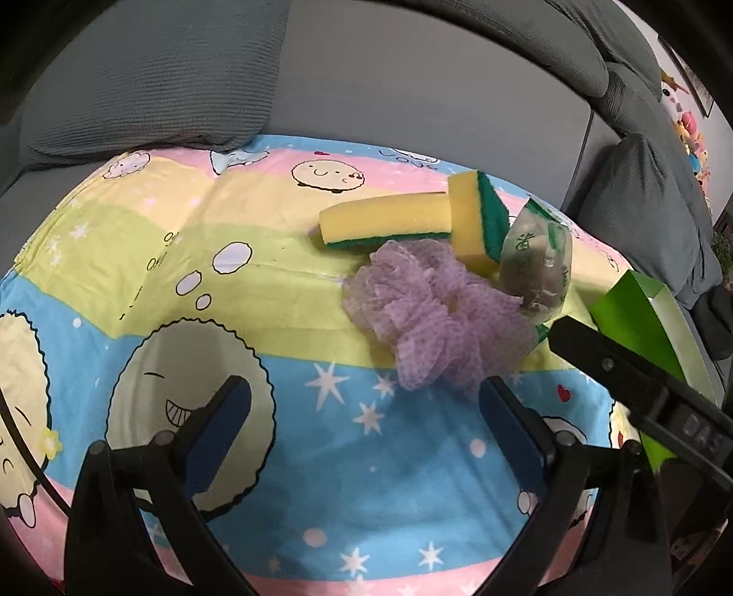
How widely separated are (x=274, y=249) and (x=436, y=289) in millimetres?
129

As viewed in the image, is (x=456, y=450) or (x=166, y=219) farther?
(x=166, y=219)

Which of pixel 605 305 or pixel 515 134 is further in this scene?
pixel 515 134

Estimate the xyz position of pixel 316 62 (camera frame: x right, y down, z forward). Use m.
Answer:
(-0.092, -0.425, 0.362)

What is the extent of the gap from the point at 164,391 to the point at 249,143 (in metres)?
0.43

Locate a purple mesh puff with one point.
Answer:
(435,312)

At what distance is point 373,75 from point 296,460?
55.7 centimetres

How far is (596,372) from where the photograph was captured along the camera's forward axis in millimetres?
87

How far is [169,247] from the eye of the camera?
0.20 m

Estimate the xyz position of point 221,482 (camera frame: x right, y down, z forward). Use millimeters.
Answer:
(-71, 88, 101)

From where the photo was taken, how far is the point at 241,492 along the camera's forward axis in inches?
3.97

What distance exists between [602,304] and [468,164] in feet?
1.30

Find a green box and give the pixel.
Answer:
(637, 317)

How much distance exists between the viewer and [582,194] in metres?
0.53

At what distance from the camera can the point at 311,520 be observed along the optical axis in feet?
0.33

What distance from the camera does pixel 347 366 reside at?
0.16 m

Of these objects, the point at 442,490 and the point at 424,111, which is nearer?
the point at 442,490

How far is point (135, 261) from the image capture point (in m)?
0.18

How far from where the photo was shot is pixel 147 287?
16.9 centimetres

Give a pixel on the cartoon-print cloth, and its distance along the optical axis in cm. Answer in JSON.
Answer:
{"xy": [229, 257], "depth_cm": 19.6}
